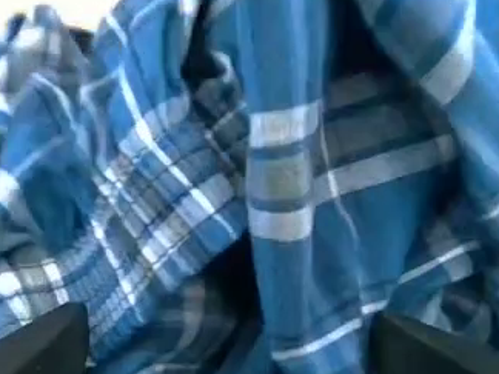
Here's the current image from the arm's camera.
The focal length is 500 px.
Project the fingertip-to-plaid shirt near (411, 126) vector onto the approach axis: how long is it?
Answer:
5 mm
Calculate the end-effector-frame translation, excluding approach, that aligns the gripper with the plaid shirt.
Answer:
right by 35 mm and up by 46 mm
